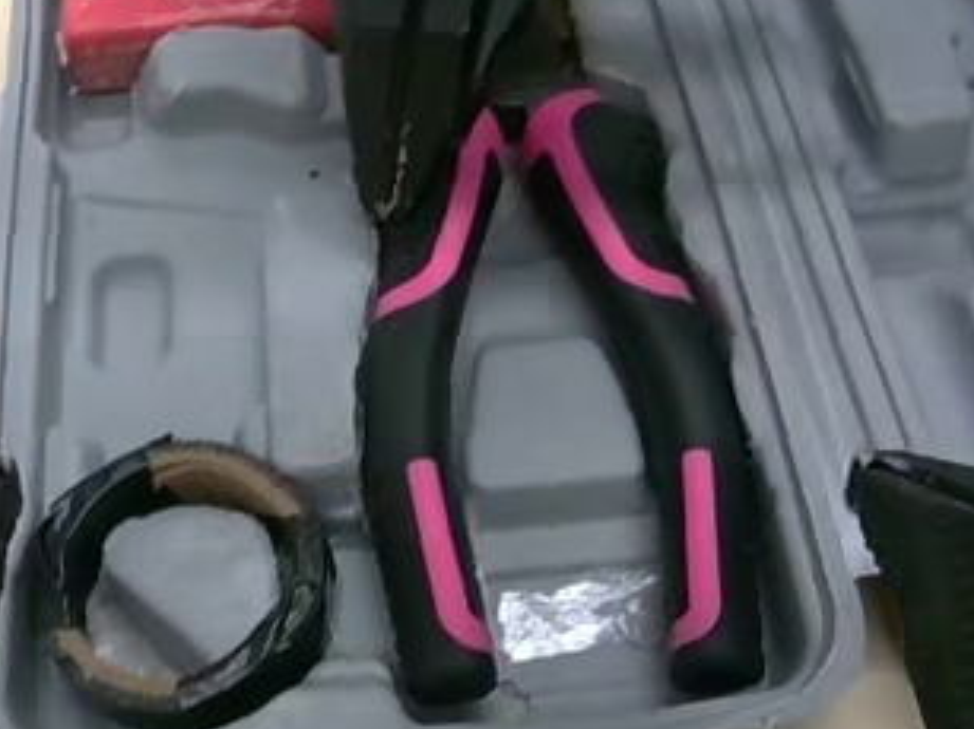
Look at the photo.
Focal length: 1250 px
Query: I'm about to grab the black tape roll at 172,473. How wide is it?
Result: Around 4.2cm
